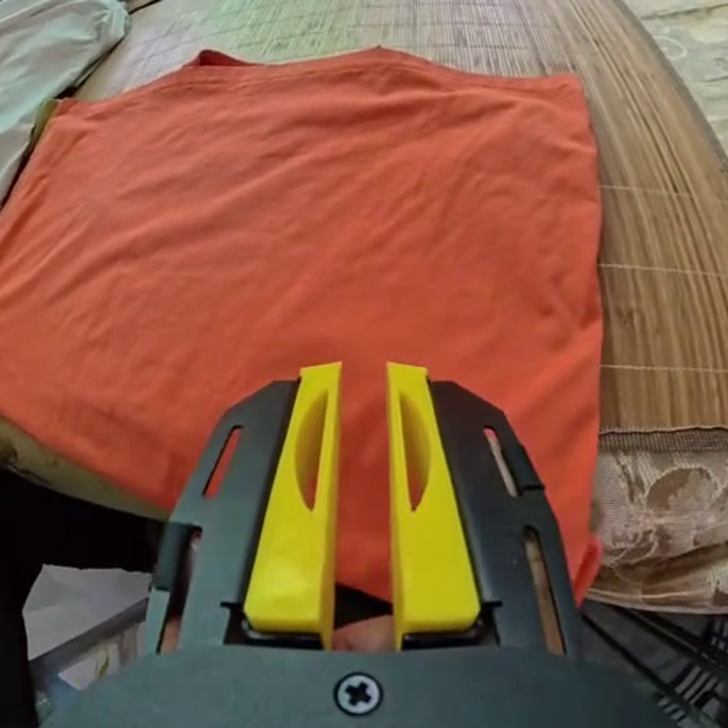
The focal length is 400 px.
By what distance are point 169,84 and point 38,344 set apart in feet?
1.069

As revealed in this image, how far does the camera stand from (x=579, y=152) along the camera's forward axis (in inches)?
9.87

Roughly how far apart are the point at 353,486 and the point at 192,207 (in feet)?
0.828

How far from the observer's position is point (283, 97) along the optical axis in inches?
13.05

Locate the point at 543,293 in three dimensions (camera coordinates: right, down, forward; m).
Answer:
(0.106, -0.042, 0.224)

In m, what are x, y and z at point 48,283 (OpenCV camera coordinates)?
(-0.299, -0.080, 0.312)

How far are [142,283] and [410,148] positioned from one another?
0.753ft

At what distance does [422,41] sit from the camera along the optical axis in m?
0.354

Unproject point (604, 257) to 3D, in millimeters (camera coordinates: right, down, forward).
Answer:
(160, -73, 238)

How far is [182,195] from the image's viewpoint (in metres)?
0.309

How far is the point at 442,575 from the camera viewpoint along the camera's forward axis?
0.211ft

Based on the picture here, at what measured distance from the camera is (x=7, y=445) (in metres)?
0.311

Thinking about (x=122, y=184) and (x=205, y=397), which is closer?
(x=205, y=397)

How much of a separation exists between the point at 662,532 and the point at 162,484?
0.322 m

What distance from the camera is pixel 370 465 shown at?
0.701 ft

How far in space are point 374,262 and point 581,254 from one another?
0.431 ft

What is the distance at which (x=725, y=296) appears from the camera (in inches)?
8.21

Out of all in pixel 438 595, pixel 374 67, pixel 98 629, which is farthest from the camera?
pixel 98 629

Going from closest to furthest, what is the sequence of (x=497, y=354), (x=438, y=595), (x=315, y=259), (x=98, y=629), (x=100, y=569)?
1. (x=438, y=595)
2. (x=497, y=354)
3. (x=315, y=259)
4. (x=98, y=629)
5. (x=100, y=569)

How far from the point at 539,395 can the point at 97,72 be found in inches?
31.00

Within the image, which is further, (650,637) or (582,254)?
(650,637)

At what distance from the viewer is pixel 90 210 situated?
33.3 cm
